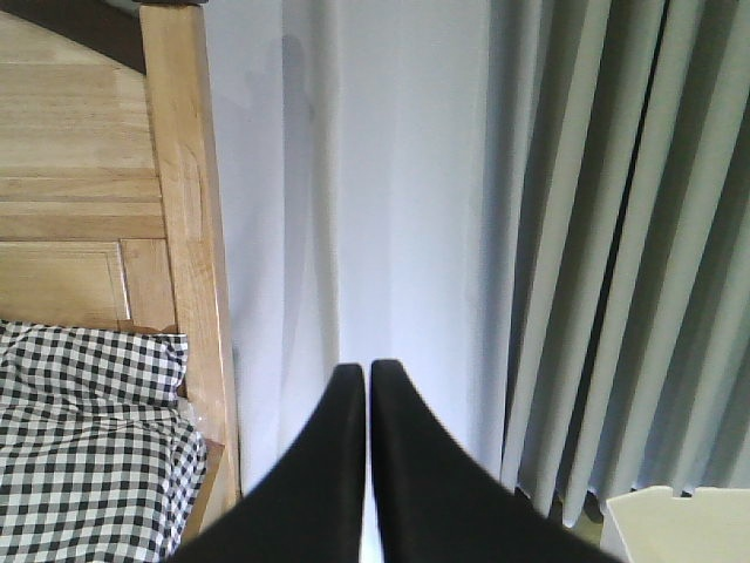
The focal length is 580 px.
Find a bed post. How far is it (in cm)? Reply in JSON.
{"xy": [172, 28], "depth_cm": 68.2}
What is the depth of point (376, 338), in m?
1.03
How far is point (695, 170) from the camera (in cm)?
97.9
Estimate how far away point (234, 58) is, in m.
0.83
